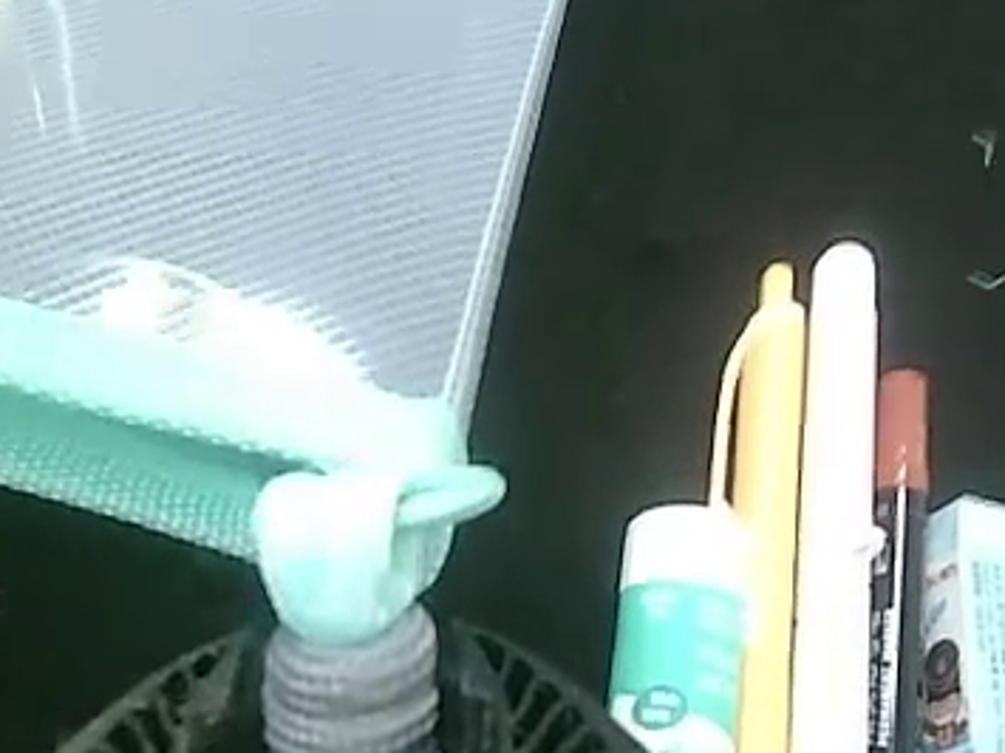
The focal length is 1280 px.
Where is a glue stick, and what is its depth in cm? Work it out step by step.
Pixel: (686, 644)
Edge pixels: (612, 652), (739, 663)
Size in the image = √((739 − 612)² + (663 − 652)²) = 127 px
Physical size ≈ 1.9 cm
Distance = focal length × physical size / size in the image = 1280 × 1.9 / 127 = 19.1 cm
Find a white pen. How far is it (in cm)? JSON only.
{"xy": [836, 573], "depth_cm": 21.5}
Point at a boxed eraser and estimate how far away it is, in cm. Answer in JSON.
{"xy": [989, 714], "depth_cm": 20.7}
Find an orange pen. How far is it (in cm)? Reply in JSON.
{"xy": [768, 544], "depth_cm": 21.6}
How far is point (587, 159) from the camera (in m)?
0.251
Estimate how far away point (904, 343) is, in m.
0.253
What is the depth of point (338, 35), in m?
0.245
